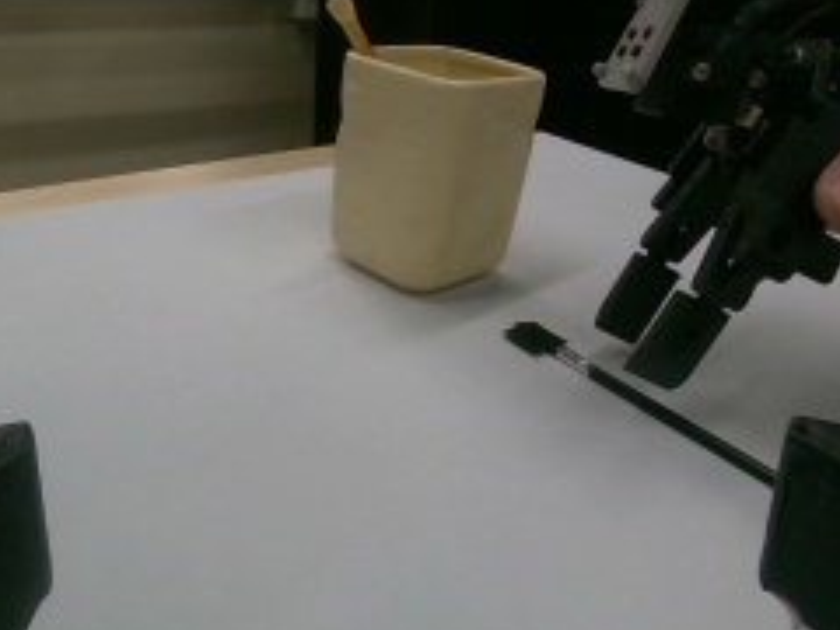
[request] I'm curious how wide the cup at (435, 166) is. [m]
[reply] It measures about 0.097 meters.
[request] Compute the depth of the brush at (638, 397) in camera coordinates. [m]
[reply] Approximately 0.339 meters.
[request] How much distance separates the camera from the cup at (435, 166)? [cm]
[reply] I'd say 36.3 centimeters.
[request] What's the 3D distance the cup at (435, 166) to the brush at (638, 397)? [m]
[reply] They're about 0.143 meters apart.
